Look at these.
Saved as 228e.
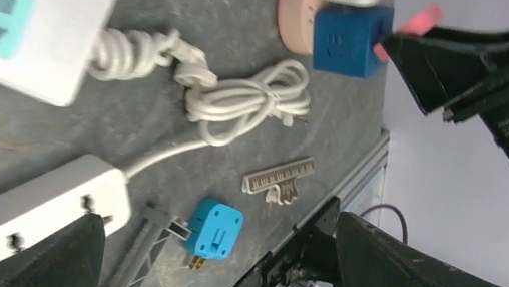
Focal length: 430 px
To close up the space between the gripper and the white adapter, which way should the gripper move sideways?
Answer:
left
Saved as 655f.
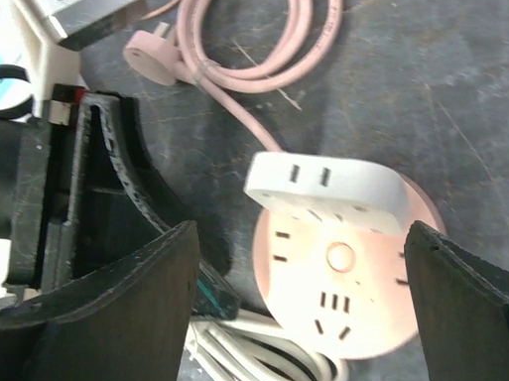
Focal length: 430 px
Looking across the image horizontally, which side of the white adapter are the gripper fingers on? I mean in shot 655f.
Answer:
left
